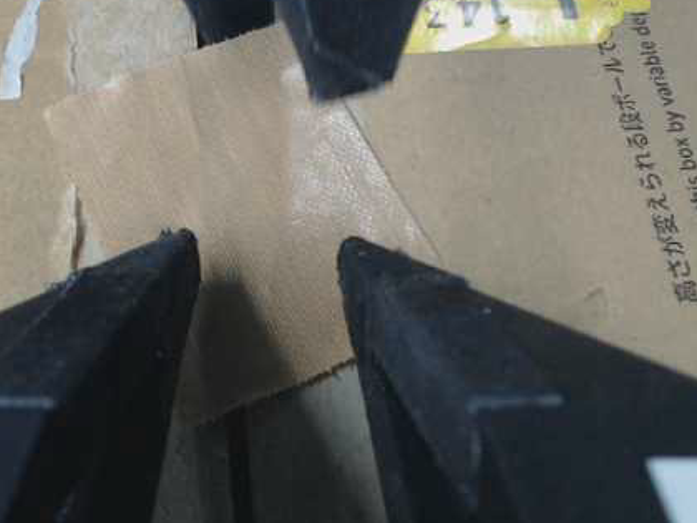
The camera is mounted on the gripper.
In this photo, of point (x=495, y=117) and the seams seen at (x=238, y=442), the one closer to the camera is the seams seen at (x=238, y=442).
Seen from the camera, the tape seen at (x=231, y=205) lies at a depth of 0.17 m.
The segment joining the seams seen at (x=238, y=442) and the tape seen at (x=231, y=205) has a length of 0.04 m.
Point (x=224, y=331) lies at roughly 0.17 m from the camera.
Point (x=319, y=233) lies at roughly 0.17 m from the camera.
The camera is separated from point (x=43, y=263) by 0.17 m.
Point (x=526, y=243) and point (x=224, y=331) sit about 0.05 m from each other.
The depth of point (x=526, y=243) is 0.18 m.
